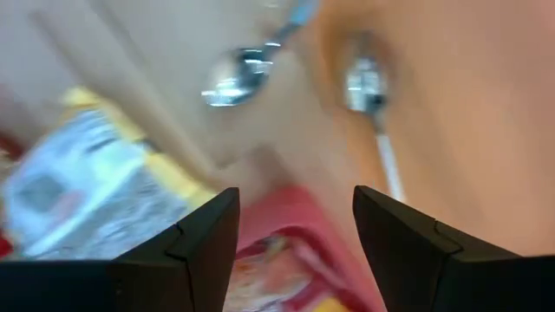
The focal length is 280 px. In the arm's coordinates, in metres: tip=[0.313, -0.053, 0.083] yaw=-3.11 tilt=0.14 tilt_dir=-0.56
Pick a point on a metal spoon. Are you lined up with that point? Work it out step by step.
Metal spoon: pixel (239, 74)
Where the gripper would land: (307, 145)
Error right in the picture ≈ -0.045 m
Error up in the picture ≈ 0.047 m
Picture right, in the arm's axes = (cos(yaw), sin(yaw)) = (cos(-3.11), sin(-3.11)) = (-1.000, -0.032)
Picture up, in the arm's axes = (-sin(yaw), cos(yaw)) = (0.032, -1.000)
Move = error right * picture right + error up * picture up = -0.045 * (-1.000, -0.032) + 0.047 * (0.032, -1.000) = (0.047, -0.046) m
New position = tip + move = (0.313, -0.053) + (0.047, -0.046) = (0.360, -0.099) m
Length of the move = sqrt(0.047^2 + (-0.046)^2) = 0.066 m
Lined up (within 0.02 m)? 0.066 >= 0.02, so no
